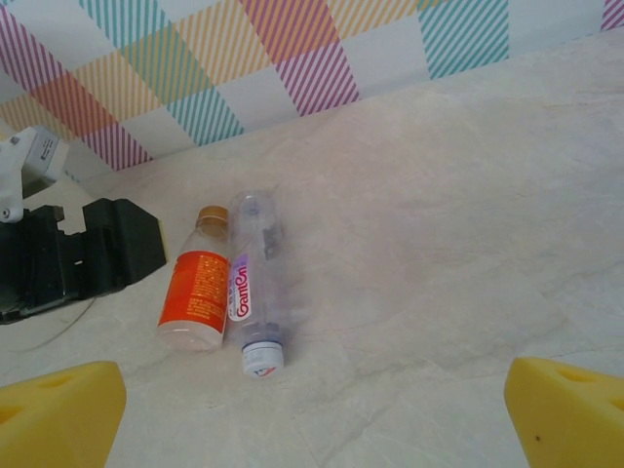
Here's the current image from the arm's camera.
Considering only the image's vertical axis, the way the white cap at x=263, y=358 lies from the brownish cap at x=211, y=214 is down.
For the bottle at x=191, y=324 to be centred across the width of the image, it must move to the right.
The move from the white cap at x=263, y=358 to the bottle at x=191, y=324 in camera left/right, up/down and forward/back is 6.4cm left, 2.0cm up and 2.9cm forward.
